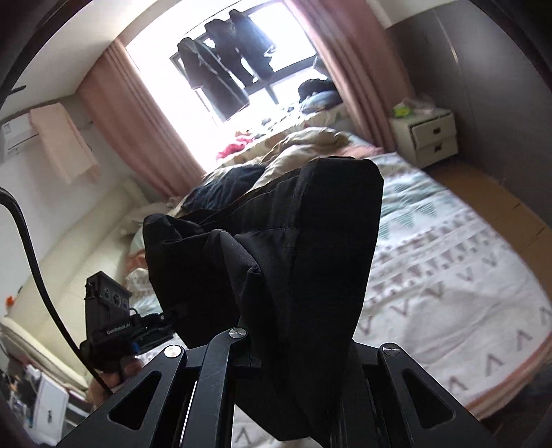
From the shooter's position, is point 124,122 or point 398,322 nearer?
point 398,322

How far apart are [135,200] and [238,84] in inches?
58.61

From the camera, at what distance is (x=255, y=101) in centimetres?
206.5

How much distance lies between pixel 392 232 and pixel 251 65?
187.8cm

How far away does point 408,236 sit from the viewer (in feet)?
1.523

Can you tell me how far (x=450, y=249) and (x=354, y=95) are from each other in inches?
50.19

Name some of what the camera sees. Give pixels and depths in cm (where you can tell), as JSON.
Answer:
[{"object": "black garment", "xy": [293, 248]}, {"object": "white nightstand", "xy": [428, 134], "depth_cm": 97.3}]

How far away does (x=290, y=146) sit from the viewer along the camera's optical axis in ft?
3.736

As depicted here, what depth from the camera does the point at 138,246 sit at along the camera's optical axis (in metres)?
1.244

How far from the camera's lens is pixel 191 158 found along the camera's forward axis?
1.548 metres

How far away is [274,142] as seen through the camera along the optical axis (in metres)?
1.548

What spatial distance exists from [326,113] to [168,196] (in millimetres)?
1522

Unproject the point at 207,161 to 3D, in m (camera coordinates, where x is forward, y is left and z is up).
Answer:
(1.717, 0.611, 0.681)

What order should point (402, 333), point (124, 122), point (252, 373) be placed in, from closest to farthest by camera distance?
point (252, 373), point (402, 333), point (124, 122)

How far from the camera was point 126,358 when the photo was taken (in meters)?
0.187

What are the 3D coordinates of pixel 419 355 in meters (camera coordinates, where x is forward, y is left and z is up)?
(0.251, -0.230, -0.191)

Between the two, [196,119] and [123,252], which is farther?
[196,119]

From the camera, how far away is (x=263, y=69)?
4.997 feet
